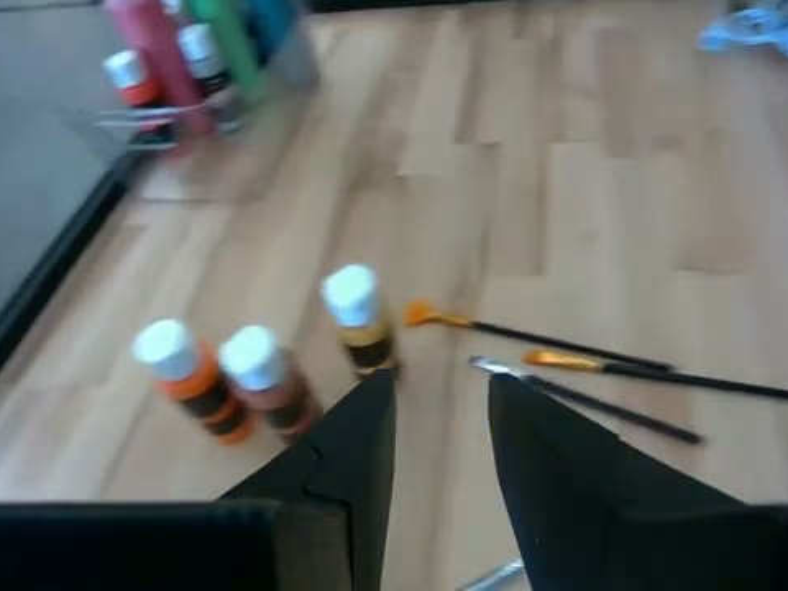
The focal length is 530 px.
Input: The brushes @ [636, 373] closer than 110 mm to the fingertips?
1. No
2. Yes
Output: 1.
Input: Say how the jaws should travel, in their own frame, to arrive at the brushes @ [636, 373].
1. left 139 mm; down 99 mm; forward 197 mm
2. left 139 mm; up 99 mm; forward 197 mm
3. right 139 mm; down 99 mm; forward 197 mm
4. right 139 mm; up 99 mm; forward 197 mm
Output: 3.
